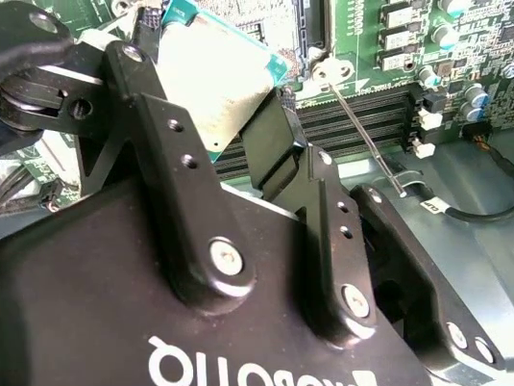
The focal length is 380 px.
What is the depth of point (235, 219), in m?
0.079
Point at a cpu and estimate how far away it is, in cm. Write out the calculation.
Position in the image: (217, 79)
Edge pixels: (162, 32), (253, 113)
Apparent size = √((253 − 162)² + (113 − 32)²) = 122 px
True size ≈ 4.7 cm
Distance from the camera = focal length × true size / apparent size = 380 × 4.7 / 122 = 14.6 cm
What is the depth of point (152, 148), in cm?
8.3
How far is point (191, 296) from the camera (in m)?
0.066
